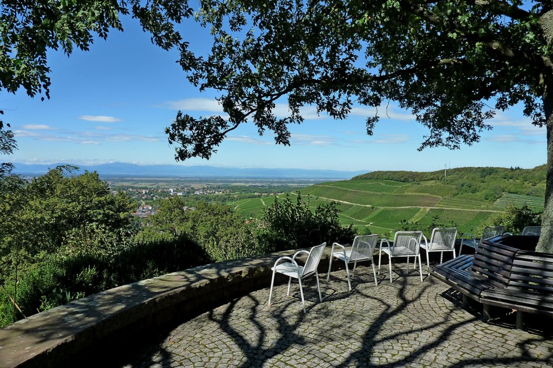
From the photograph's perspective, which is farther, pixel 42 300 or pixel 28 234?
pixel 28 234

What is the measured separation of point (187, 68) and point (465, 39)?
507 centimetres

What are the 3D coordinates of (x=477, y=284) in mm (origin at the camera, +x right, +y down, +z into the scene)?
(2269, 1136, 3891)

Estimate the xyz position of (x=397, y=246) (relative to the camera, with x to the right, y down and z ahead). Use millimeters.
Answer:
(1992, 1021, 5652)

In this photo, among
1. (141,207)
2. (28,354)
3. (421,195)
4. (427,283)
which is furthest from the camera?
(421,195)

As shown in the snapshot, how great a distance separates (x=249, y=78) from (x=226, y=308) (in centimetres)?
456

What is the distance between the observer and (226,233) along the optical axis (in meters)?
7.47

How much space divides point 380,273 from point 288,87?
4091 mm

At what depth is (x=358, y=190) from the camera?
152 feet

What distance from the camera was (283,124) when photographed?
8.23 m

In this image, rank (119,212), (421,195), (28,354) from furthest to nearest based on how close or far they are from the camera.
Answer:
(421,195) > (119,212) > (28,354)

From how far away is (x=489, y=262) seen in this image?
397cm

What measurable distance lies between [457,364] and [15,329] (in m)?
3.66

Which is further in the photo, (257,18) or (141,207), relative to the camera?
(141,207)

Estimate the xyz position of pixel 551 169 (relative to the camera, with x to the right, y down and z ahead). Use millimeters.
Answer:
(3659, -187, 4574)

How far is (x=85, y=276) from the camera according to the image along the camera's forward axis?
4066 millimetres

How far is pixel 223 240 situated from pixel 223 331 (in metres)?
3.50

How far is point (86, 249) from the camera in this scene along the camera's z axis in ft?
20.5

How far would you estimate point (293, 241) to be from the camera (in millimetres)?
7328

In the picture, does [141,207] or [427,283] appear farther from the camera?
[141,207]

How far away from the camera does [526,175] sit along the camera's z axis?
17688mm

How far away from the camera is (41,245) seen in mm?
8641

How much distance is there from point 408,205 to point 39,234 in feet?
108
